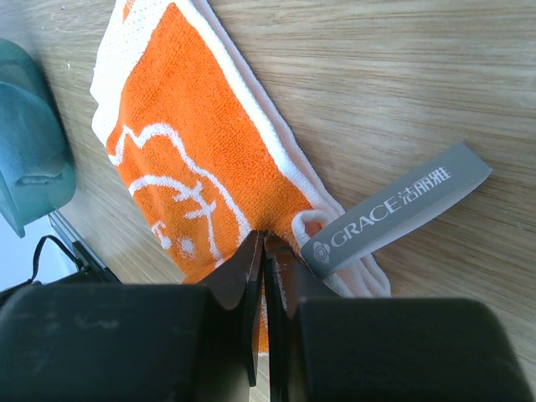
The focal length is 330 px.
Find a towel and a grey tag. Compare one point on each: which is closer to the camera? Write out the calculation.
Towel: pixel (203, 151), depth ≈ 15.5 cm
Grey tag: pixel (432, 188), depth ≈ 9.2 cm
Depths: 9.2 < 15.5
Answer: grey tag
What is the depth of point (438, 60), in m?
0.087
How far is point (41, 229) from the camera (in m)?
0.705
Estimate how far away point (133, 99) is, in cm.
17.8
